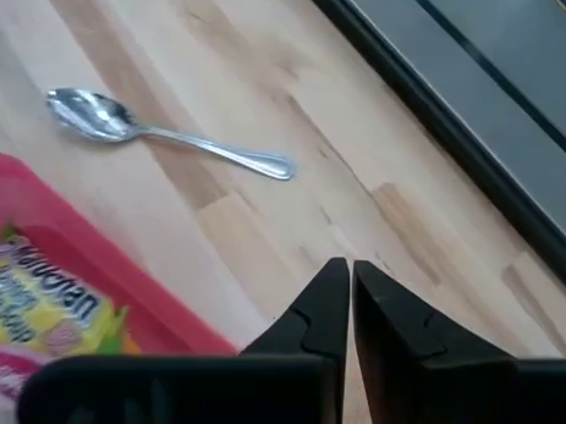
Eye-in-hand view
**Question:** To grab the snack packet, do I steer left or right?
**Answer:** left

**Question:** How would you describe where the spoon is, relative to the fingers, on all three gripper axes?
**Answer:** 17 cm left, 2 cm up, 19 cm forward

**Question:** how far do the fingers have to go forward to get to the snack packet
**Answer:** roughly 6 cm

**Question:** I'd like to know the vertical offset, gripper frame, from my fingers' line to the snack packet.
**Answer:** 5 cm down

